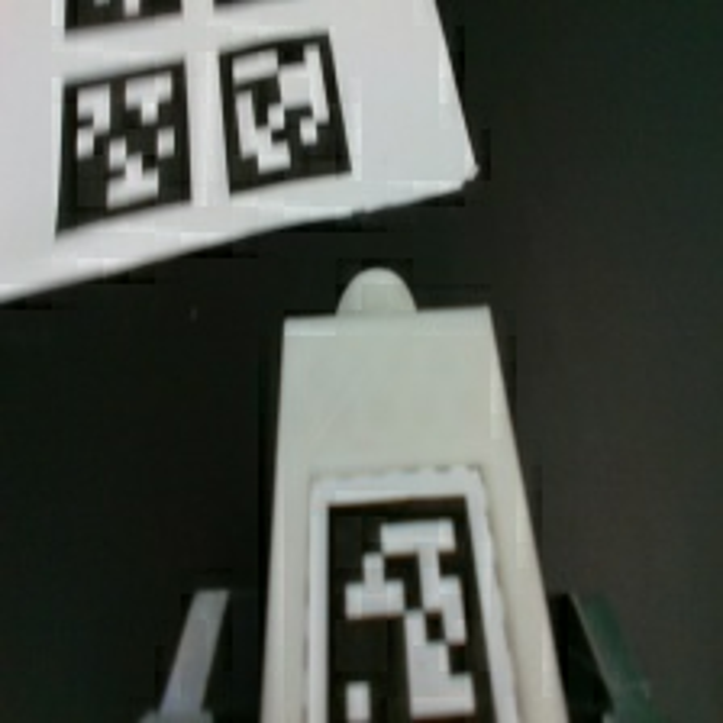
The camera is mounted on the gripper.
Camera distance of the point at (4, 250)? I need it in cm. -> 18.0 cm
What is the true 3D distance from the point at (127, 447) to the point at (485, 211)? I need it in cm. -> 13.7 cm
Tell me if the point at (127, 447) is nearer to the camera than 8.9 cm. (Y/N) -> N
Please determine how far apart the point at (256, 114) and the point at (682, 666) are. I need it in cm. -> 18.4 cm
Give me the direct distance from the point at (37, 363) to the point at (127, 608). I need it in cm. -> 5.9 cm
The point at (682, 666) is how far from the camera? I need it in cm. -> 15.5 cm
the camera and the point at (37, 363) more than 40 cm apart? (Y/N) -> N
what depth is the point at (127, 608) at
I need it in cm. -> 14.9 cm
